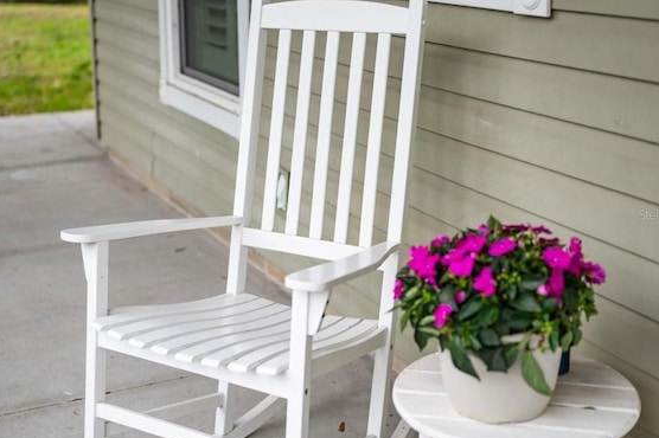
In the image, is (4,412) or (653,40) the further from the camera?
(4,412)

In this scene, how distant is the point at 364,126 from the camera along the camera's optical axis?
3080mm

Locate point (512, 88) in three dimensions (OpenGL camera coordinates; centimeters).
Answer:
(44, 32, -242)

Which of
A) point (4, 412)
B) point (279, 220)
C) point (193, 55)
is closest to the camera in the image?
point (4, 412)

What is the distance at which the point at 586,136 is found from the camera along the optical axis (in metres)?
2.20

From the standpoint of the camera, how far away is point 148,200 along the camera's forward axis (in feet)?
16.7

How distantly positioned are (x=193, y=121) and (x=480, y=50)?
7.52ft

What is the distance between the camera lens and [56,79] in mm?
9155

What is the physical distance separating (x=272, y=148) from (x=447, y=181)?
1.62 ft

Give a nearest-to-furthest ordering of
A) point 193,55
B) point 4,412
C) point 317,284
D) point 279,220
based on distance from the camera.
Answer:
point 317,284 → point 4,412 → point 279,220 → point 193,55

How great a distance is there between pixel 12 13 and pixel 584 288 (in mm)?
11230

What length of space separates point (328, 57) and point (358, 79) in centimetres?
12

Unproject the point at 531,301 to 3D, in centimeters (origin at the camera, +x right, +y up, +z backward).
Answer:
(34, -14, -167)

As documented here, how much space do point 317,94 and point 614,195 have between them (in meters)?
1.47

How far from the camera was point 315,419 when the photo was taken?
2.83 meters

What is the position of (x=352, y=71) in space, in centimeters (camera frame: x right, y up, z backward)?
(6, 37, -251)

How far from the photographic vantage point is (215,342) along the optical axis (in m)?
2.15

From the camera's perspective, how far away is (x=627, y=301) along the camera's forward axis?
7.04 feet

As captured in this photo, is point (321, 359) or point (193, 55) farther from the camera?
point (193, 55)

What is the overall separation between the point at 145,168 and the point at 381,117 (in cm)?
309

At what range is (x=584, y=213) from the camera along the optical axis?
88.1 inches

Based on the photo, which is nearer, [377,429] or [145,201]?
[377,429]

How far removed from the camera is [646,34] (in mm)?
1992
